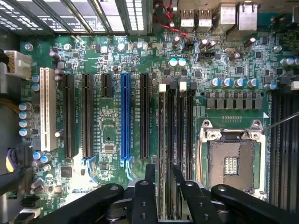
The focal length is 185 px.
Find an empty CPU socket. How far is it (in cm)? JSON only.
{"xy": [232, 161], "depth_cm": 20.1}
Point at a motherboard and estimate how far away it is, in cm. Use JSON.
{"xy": [112, 139], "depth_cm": 20.2}
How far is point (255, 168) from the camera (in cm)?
20.2
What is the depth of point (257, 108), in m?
0.196
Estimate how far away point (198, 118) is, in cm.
20.1
